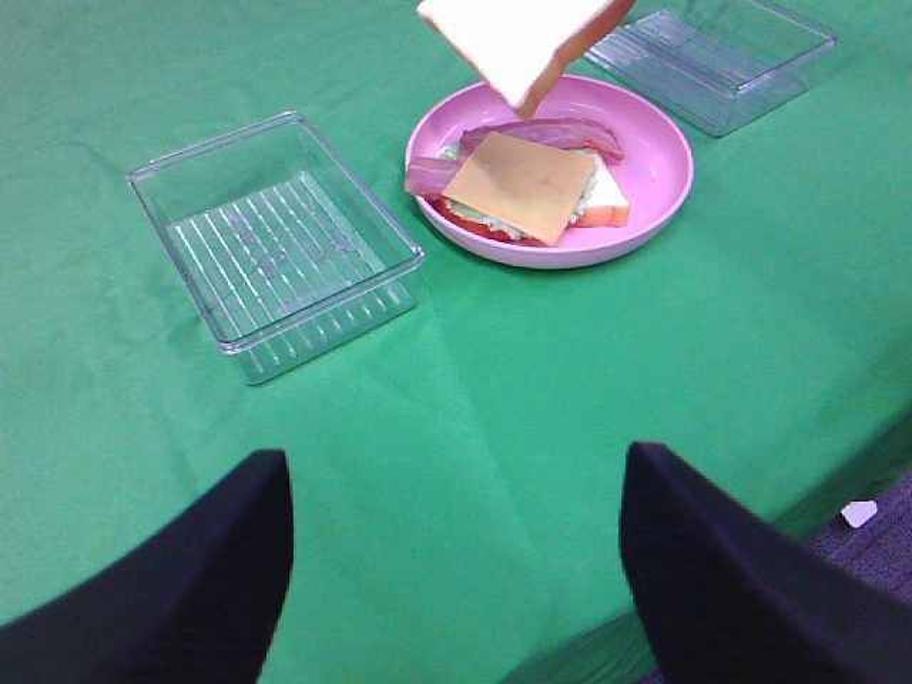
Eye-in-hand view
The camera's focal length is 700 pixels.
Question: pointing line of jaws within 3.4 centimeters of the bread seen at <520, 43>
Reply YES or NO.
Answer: NO

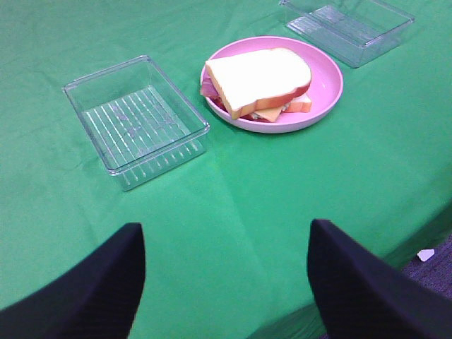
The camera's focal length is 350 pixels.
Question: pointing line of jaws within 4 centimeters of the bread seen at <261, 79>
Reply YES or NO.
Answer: NO

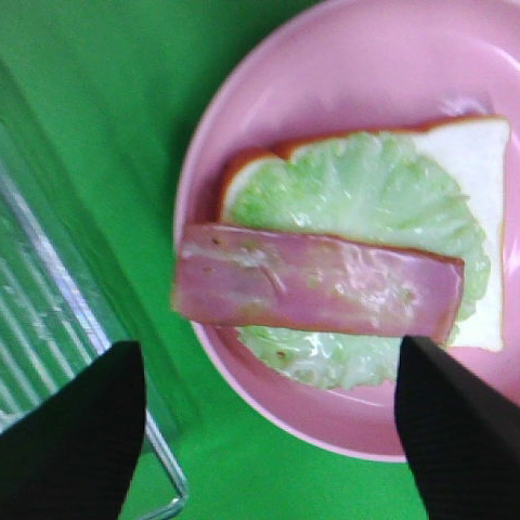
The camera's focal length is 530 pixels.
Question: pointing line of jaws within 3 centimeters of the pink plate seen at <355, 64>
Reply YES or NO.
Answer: NO

